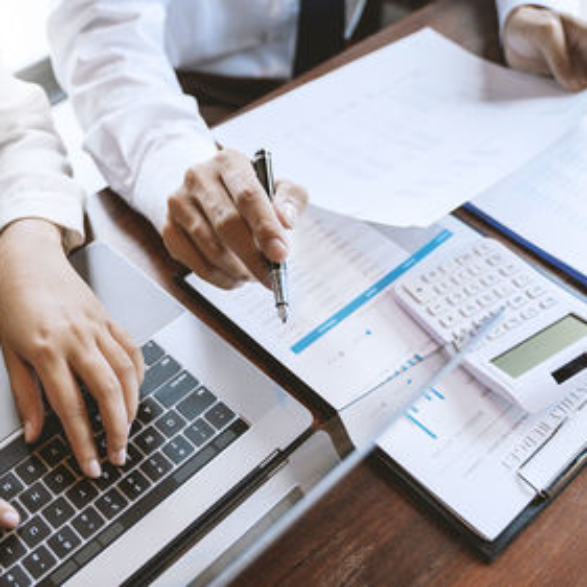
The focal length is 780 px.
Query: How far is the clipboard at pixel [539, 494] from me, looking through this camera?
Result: 41.7 cm
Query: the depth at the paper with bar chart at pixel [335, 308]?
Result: 49.3 cm
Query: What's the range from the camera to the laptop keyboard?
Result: 40.8 cm
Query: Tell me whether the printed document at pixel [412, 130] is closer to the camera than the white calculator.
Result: Nope
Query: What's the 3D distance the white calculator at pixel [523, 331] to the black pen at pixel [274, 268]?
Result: 15.1 cm
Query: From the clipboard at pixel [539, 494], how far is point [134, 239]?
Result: 30.4 cm
